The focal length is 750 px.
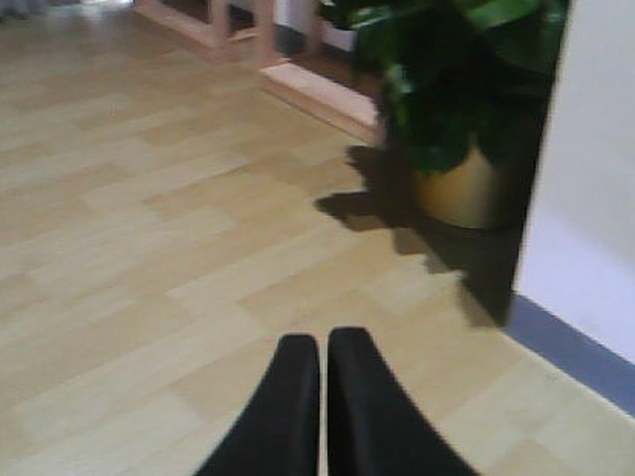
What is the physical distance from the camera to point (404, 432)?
8.9cm

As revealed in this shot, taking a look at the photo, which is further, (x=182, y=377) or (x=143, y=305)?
(x=143, y=305)

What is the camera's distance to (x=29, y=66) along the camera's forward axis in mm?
2727

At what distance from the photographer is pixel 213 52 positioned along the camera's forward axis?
2.818m

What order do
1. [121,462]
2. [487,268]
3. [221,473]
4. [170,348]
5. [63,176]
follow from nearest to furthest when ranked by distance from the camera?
[221,473], [121,462], [170,348], [487,268], [63,176]

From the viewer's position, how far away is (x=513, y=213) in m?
1.860

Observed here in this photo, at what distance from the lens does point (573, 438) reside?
135.2cm

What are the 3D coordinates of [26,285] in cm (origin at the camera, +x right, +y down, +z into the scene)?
(-62.4, 10.1, 164.8)

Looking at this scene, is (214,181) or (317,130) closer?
(214,181)

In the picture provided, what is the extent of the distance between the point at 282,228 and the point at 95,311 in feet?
1.664

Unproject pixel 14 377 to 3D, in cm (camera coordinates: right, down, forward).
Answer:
(-55.5, 25.4, 141.8)

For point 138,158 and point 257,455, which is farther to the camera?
point 138,158

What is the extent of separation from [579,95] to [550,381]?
1.811 feet

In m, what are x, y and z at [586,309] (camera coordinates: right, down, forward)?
(0.495, 0.132, 1.411)

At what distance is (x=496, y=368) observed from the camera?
1.495 metres

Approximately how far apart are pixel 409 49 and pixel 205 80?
1.305m

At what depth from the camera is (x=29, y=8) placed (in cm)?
317.9

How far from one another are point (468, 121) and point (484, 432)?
66.0 cm

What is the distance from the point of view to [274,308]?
1619 mm

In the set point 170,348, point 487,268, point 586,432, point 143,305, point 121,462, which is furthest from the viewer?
point 487,268

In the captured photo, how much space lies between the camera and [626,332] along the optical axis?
135.8 centimetres

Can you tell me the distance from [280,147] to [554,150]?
1.071 meters

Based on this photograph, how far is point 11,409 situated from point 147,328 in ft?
0.971
